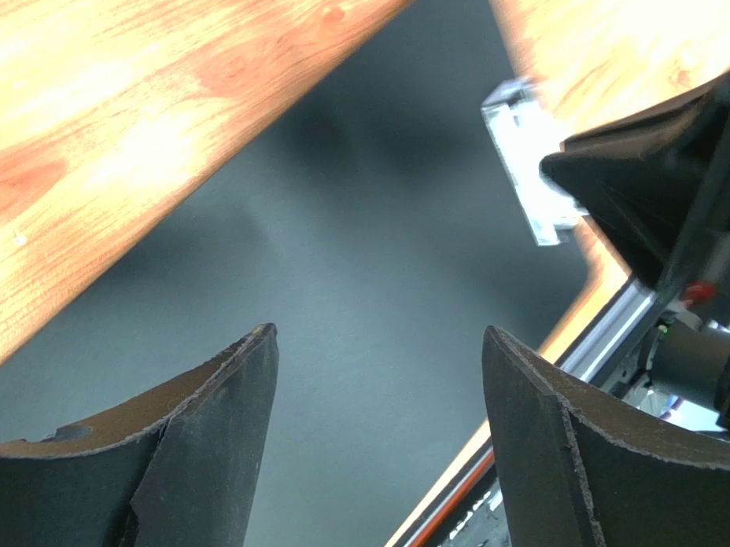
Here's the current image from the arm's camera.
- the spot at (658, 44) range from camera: 32.9 cm.
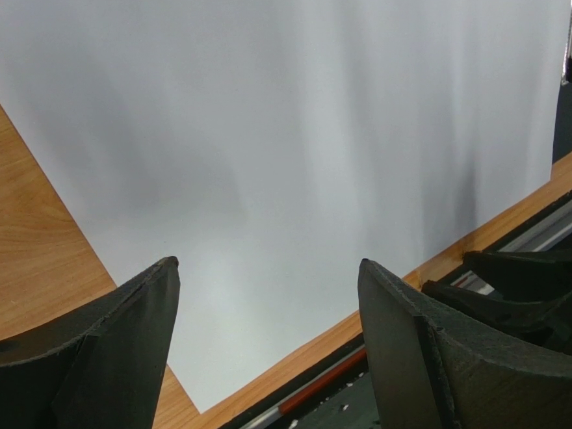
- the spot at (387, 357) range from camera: 11.4 cm.
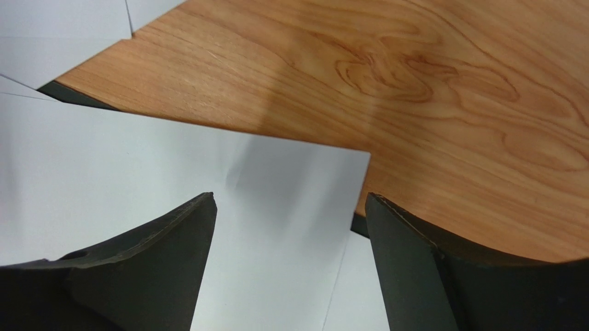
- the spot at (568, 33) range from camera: 11.9 cm.
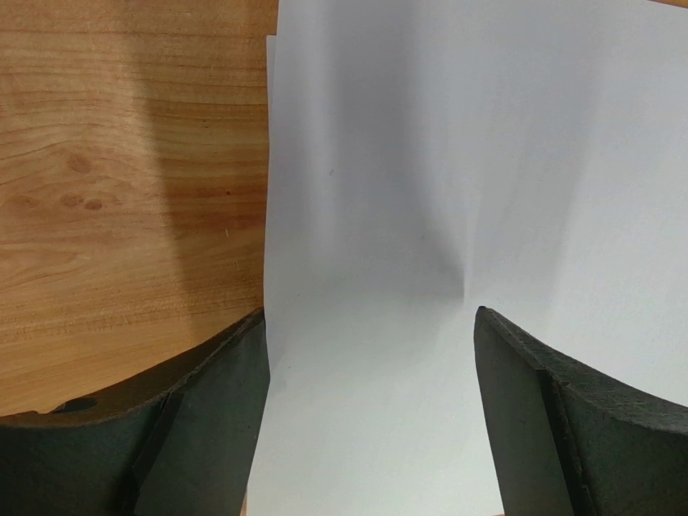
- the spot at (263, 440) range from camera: 18.0 cm.
